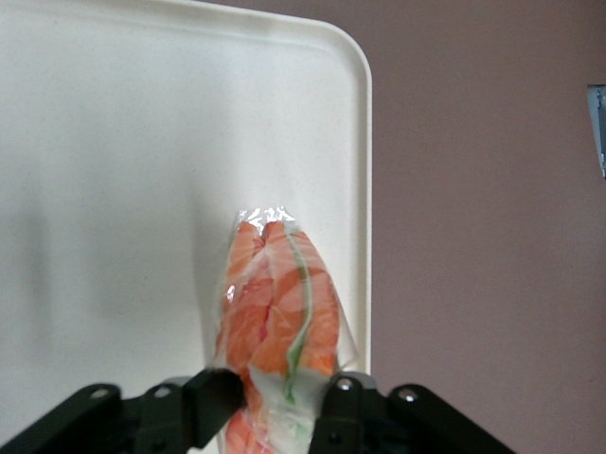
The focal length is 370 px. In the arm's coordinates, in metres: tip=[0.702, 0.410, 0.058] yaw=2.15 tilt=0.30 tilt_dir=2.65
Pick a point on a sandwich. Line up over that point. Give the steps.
Sandwich: pixel (280, 312)
Spot straight below the gripper: (284, 352)
Offset right in the image ≈ -0.005 m
Offset up in the image ≈ 0.021 m
Image right, in the arm's axes = (cos(yaw), sin(yaw)) = (cos(2.15), sin(2.15)) = (-0.547, 0.837)
Image up, in the arm's axes = (-sin(yaw), cos(yaw)) = (-0.837, -0.547)
Move = offset right × image right + offset up × image up = -0.005 × (-0.547, 0.837) + 0.021 × (-0.837, -0.547) = (-0.015, -0.016) m
Target = tip + move = (0.702, 0.410) + (-0.015, -0.016) = (0.687, 0.394) m
Length of the move = √((-0.015)² + (-0.016)²) = 0.022 m
Lined up to begin with (within 0.02 m)? 0.022 ≥ 0.02, so no
